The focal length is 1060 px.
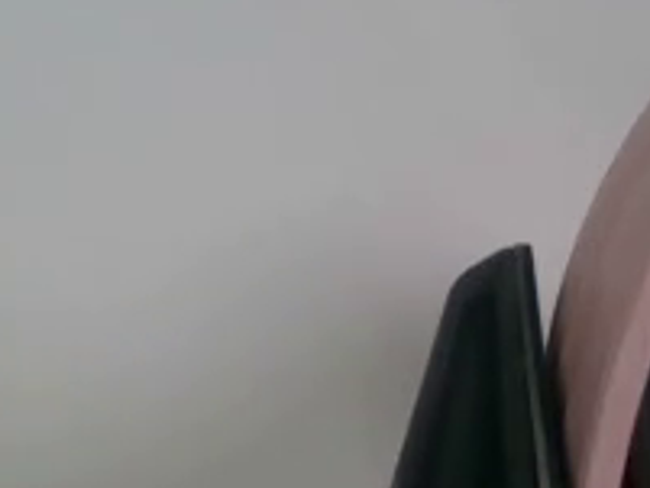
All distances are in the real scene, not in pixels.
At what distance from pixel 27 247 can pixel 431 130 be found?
7.87 inches

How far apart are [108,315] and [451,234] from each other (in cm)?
16.0

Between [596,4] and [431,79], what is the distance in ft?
0.591

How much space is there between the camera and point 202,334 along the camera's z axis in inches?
14.26

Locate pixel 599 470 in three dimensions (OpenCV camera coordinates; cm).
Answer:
(2.2, 1.8, 8.0)

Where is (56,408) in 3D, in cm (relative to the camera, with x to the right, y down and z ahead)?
(-7.8, 4.9, 32.3)

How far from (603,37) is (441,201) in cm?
21.9

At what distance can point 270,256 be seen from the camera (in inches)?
15.56

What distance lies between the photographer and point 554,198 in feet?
1.637

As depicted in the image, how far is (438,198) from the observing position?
45.8 cm

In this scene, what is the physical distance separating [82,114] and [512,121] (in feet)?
0.714

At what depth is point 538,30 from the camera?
1.901 feet

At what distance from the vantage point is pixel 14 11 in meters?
0.403

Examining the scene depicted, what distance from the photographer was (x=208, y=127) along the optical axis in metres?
0.417

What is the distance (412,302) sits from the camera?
417 mm

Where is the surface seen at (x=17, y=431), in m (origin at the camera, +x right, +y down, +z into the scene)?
(-0.086, 0.054, 0.313)

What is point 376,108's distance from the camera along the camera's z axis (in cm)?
47.2
